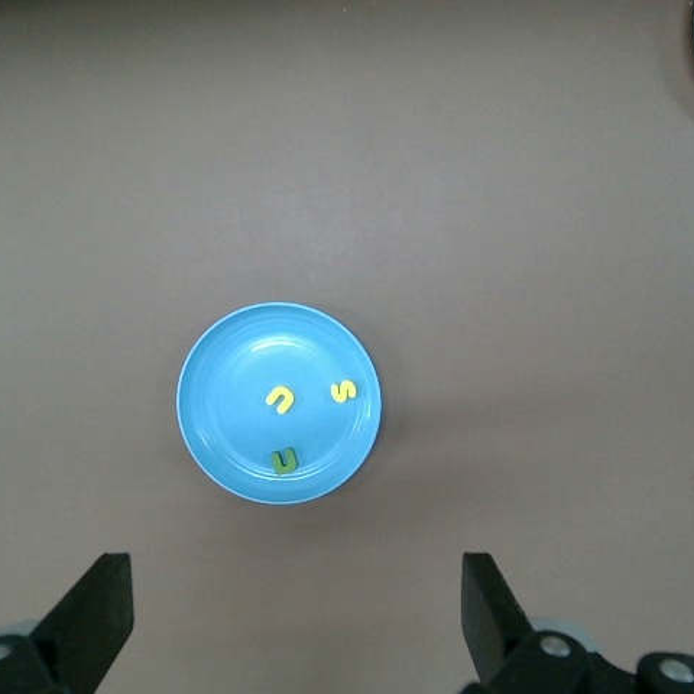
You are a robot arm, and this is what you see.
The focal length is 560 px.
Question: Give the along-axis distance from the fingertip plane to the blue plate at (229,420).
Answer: Around 39.2 cm

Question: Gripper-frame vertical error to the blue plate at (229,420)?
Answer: 3.9 cm down

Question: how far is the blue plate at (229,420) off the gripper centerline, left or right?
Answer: 9.5 cm to the left

